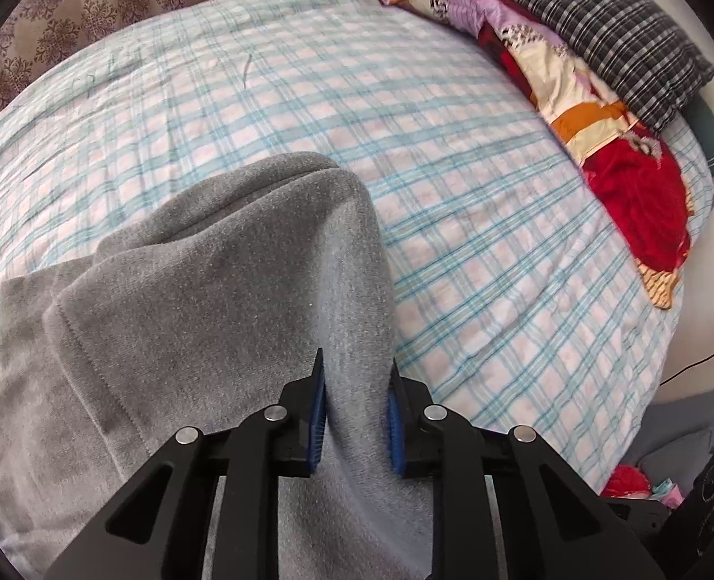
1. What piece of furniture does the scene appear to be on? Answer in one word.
Bed
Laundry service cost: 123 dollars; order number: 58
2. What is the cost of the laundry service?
The laundry service costs 123 dollars.
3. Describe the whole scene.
A black two-fingered gripper with blue pads is pinching a fold of grey fabric that looks like a garment. The fabric lies on a white and blue checked sheet. A colorful patterned cloth and a dark plaid cushion or folded cloth are at the upper right.
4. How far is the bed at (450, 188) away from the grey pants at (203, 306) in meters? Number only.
0.192
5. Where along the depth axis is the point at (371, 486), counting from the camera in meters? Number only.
0.082
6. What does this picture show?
A black gripper is holding a fold of grey cloth above a checked sheet.
